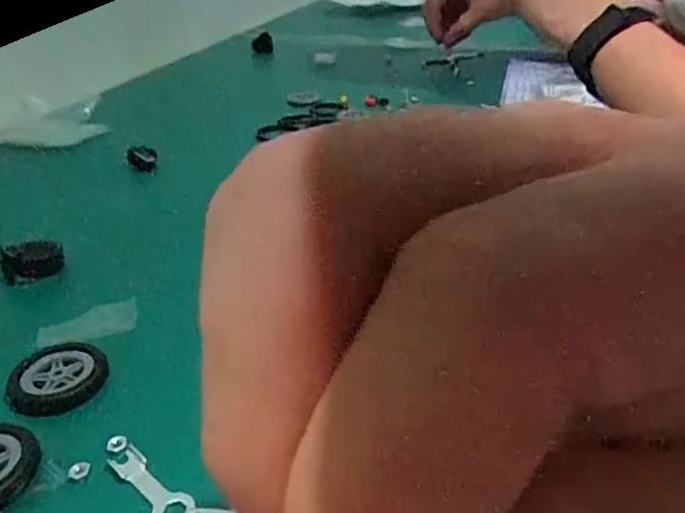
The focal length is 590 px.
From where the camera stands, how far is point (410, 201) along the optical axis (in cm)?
10.2

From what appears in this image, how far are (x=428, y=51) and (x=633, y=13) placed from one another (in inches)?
14.38

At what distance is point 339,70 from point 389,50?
0.077 m

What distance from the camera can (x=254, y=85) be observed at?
0.820 meters

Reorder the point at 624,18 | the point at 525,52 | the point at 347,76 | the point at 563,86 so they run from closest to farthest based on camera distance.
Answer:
1. the point at 624,18
2. the point at 563,86
3. the point at 525,52
4. the point at 347,76

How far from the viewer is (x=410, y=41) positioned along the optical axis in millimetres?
809

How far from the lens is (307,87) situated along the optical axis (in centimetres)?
84.3

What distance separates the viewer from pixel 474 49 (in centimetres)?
76.1

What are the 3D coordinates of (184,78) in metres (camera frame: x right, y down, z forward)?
(-0.205, -0.230, 0.763)

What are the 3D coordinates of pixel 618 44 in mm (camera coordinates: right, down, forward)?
(212, -163, 454)

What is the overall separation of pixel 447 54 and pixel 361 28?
270 millimetres

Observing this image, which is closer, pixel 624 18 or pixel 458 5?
pixel 624 18

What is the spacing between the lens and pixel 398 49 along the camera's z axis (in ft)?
2.636

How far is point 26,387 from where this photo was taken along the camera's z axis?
0.773 ft

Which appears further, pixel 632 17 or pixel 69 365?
pixel 632 17

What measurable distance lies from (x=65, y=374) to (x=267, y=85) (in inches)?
26.17

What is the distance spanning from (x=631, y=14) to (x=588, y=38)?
0.036 meters

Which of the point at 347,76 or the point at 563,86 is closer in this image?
the point at 563,86

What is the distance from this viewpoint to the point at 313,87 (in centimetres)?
84.0

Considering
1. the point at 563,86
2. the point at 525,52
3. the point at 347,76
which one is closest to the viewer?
the point at 563,86

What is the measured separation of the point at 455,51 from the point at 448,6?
7.7 centimetres

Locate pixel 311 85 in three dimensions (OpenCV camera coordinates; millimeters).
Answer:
(-44, -241, 832)

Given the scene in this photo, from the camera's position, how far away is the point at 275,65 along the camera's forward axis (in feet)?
2.713
